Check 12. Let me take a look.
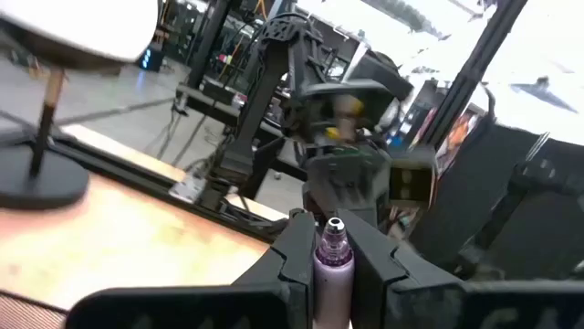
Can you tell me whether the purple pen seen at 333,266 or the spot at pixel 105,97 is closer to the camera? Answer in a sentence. The purple pen seen at 333,266 is closer to the camera.
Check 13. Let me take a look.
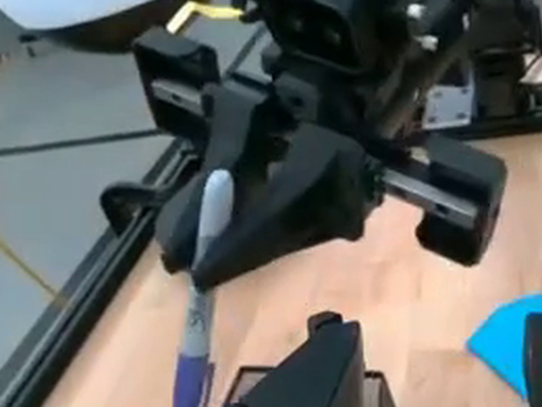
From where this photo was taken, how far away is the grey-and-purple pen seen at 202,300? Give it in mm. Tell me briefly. Somewhere near 270 millimetres.
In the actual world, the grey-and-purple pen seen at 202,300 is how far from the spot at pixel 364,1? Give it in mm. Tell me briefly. approx 132 millimetres
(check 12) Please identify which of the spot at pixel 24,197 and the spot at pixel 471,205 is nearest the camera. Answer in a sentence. The spot at pixel 24,197 is nearer.
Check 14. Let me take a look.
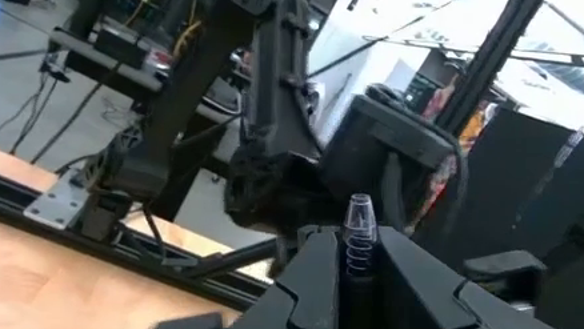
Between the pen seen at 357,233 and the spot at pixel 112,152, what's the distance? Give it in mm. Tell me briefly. Estimated: 505 millimetres.
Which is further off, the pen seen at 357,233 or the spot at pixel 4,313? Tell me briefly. the spot at pixel 4,313
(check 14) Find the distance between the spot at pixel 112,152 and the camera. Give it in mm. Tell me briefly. 541 millimetres.
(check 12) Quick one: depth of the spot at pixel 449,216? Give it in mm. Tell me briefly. Maybe 3239 millimetres.
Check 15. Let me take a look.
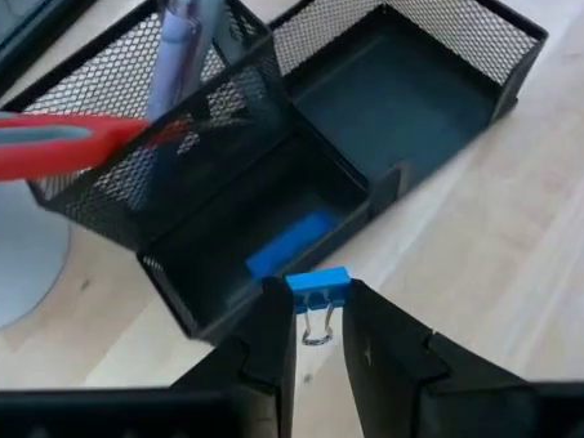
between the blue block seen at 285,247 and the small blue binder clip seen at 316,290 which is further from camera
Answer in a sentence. The blue block is the more distant one.
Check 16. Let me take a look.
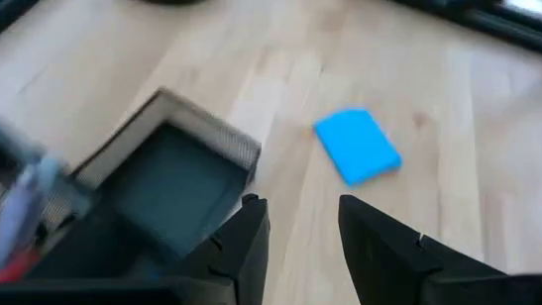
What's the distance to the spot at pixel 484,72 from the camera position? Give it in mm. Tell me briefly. 449 millimetres, roughly.
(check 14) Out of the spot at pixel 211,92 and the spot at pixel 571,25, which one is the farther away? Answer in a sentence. The farther one is the spot at pixel 571,25.
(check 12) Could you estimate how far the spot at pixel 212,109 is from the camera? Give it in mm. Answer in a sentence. It's roughly 1106 millimetres from the lens.
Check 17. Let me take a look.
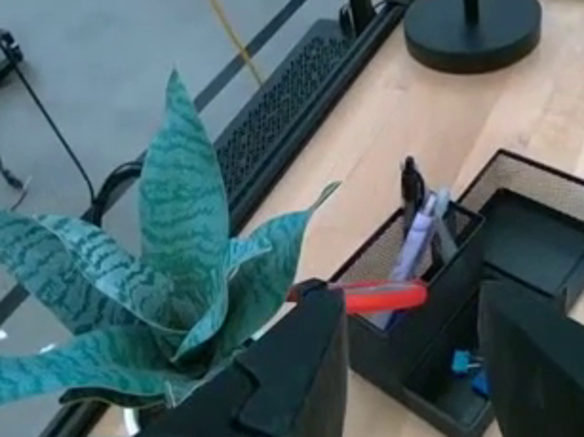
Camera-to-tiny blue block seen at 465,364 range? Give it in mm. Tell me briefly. About 421 millimetres from the camera.
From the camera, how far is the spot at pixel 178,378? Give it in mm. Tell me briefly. 310 millimetres from the camera.
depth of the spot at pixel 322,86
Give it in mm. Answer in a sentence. The spot at pixel 322,86 sits about 654 millimetres away.
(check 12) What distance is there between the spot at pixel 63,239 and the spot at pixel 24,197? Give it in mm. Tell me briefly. About 84 millimetres apart.
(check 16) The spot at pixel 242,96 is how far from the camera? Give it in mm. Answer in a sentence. The depth is 352 millimetres.
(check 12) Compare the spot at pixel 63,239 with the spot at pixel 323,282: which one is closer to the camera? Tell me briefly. Closer: the spot at pixel 323,282
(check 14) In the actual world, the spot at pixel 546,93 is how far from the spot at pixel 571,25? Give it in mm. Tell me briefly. 625 millimetres or so.
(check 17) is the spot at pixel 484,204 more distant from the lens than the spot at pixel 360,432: Yep
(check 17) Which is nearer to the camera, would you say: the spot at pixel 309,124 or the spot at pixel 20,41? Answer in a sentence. The spot at pixel 309,124 is closest.
